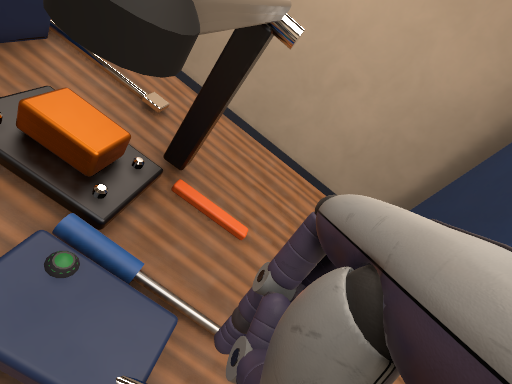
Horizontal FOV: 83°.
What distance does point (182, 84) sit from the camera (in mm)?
882

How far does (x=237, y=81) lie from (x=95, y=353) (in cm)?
40.9

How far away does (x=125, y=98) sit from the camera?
2.227 ft

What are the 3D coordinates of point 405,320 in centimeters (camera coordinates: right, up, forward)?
(3.2, -2.7, 6.1)

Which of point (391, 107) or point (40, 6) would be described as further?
point (391, 107)

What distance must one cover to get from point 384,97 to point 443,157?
0.733 metres

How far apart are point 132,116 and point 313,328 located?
67.9 cm

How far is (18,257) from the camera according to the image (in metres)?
0.305

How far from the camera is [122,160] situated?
51.7cm

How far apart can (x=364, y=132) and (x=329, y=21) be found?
0.916 metres

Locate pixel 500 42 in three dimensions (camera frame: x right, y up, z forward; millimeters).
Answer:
(1656, 1013, 1954)

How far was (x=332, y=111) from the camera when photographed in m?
2.463

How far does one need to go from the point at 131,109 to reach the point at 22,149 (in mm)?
282

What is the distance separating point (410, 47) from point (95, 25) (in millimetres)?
2500

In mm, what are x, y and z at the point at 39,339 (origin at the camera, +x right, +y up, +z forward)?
(-205, -140, 273)

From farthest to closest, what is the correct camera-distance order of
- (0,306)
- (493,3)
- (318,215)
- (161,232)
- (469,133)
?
(469,133) > (493,3) > (161,232) > (0,306) > (318,215)

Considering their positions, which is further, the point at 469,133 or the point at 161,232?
the point at 469,133

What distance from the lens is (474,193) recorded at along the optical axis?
1.883 m

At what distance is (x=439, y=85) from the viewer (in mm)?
2170

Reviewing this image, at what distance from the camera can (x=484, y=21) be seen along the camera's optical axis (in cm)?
191.8

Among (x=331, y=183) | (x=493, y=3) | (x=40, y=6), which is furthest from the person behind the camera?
(x=331, y=183)

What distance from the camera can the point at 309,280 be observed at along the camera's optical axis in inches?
6.39
